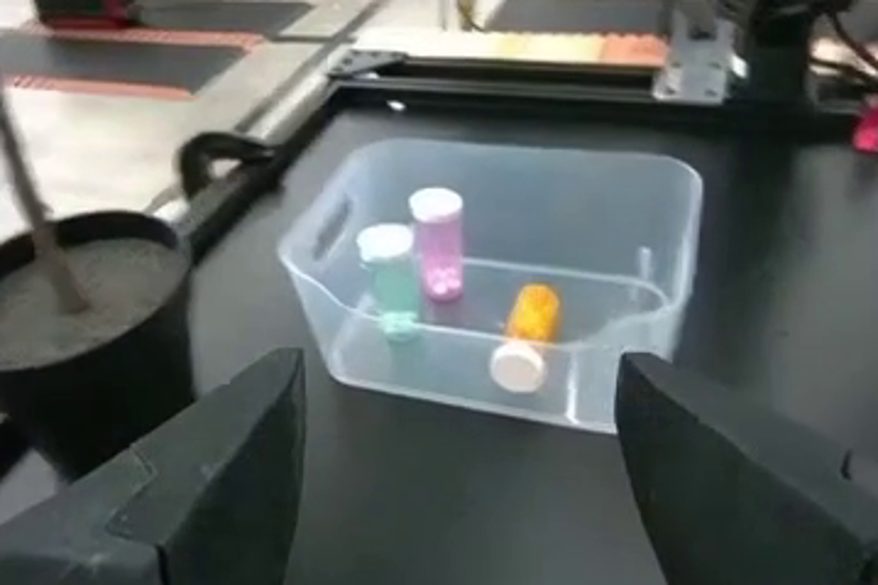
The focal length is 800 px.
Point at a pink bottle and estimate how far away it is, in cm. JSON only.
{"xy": [439, 248], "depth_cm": 45.4}
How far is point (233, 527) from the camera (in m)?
0.07
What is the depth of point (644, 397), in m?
0.10
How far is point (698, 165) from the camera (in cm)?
56.9
